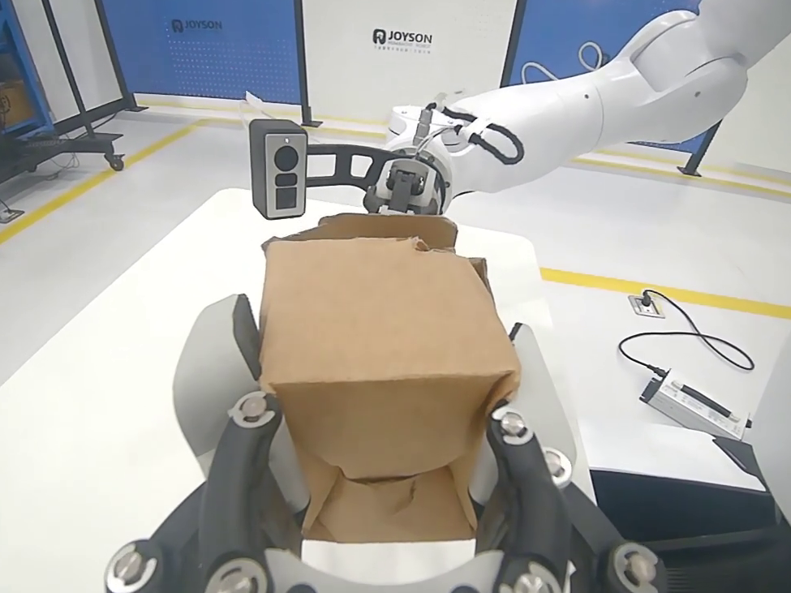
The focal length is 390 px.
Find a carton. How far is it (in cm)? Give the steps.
Location: (390, 355)
Opposite edges: (260, 378), (518, 378)
Size in pixels = 518 - 260 = 258 px
Real size: about 6.9 cm
Depth = focal length * real size / size in pixels = 390 * 6.9 / 258 = 10.4 cm
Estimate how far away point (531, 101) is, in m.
0.337
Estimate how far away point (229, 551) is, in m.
0.067
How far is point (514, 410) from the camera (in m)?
0.101
